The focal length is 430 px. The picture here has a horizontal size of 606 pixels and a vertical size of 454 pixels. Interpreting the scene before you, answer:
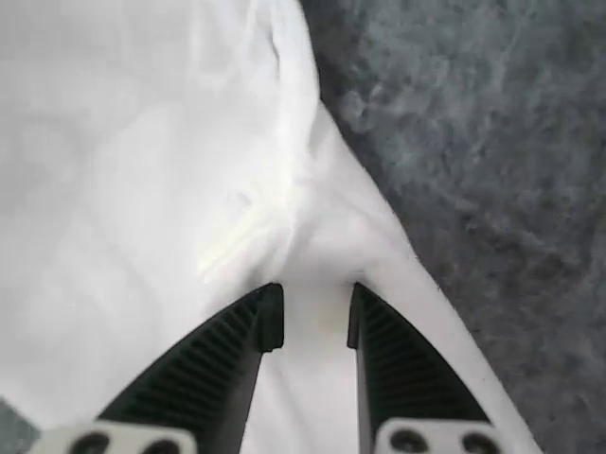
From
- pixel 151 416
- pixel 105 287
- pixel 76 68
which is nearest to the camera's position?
pixel 151 416

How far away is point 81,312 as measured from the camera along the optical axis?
0.456 ft

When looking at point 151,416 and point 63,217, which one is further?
point 63,217

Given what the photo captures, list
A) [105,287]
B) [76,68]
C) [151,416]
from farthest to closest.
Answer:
[105,287] → [76,68] → [151,416]

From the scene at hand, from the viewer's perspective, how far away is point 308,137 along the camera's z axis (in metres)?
0.118

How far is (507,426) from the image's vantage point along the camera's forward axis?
0.152 metres

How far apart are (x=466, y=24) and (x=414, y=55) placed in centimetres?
1.5

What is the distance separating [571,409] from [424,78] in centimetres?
13.1

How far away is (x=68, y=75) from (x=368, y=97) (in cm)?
8.0

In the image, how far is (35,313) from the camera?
13.8cm

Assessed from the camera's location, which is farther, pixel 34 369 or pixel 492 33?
pixel 34 369

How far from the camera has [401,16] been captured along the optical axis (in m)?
0.111

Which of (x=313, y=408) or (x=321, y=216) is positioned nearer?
(x=321, y=216)

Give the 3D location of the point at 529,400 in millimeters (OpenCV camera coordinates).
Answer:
(79, 62, 154)

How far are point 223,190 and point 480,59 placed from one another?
0.080 m

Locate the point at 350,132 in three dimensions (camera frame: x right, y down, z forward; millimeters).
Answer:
(11, -27, 121)

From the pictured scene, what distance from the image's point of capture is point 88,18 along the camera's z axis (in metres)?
0.109

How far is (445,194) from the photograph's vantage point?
0.128 m

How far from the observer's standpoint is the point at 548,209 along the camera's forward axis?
0.426ft

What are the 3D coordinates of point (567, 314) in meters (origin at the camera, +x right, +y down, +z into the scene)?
(0.085, 0.029, 0.143)

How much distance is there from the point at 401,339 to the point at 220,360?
0.143 feet

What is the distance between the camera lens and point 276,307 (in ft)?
0.390

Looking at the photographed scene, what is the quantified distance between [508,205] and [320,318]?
0.067m
